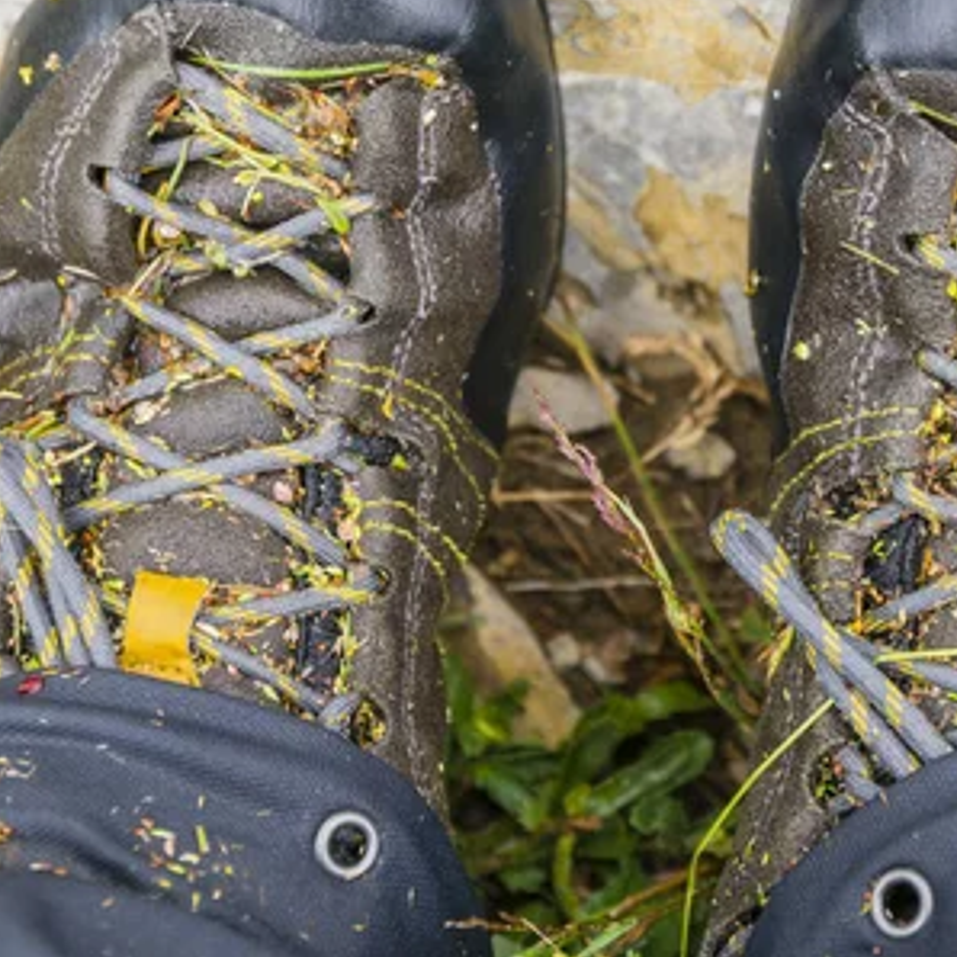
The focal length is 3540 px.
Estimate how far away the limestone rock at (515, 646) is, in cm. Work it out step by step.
Opposite edges: (464, 570), (575, 728)
Actual size ≈ 3.7 cm
Size in pixels = √((575 − 464)² + (728 − 570)²) = 193 px
Depth = focal length × actual size ÷ size in pixels = 3540 × 3.7 ÷ 193 = 67.9 cm
